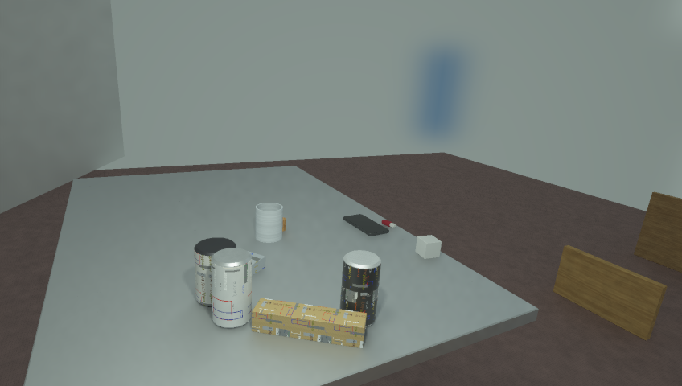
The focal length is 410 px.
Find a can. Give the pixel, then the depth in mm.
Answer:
(360, 283), 681 mm

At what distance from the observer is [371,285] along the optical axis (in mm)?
687

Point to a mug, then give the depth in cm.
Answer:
[269,222], 101.1 cm

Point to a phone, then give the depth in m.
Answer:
[366, 224], 1.170 m

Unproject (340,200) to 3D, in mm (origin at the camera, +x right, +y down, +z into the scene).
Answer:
(-1, 26, 1396)

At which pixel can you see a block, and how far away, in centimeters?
[428, 247], 98.7 centimeters

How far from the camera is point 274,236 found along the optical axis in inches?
40.47

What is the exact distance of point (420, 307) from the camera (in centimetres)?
78.7

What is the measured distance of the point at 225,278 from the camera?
655mm

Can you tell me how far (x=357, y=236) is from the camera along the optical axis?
110.2 cm

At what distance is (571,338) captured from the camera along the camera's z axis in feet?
6.87

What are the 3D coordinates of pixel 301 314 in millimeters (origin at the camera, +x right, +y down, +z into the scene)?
(-65, 200, 672)

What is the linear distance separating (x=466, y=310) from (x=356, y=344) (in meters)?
0.26

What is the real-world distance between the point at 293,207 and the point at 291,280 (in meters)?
0.46

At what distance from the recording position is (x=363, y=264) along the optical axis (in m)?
0.68

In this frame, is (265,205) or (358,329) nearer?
(358,329)

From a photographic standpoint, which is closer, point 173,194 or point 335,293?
point 335,293

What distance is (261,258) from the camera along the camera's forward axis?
88.3 cm

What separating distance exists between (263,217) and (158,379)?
0.49 metres

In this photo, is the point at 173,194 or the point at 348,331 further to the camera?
the point at 173,194

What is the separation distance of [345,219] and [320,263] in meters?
0.29
